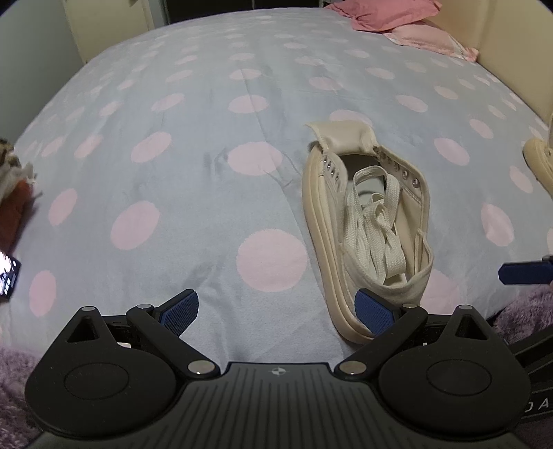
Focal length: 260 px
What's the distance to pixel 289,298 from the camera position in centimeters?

Roughly 24.3 centimetres.

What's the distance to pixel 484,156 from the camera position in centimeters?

Roughly 35.7 centimetres.

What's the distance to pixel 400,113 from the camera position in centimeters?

Roughly 41.6 centimetres.

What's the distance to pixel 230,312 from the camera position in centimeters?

Roughly 23.8 centimetres.

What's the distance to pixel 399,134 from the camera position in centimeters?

Roughly 37.9 centimetres.

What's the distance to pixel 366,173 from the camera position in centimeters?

Roughly 25.6 centimetres.

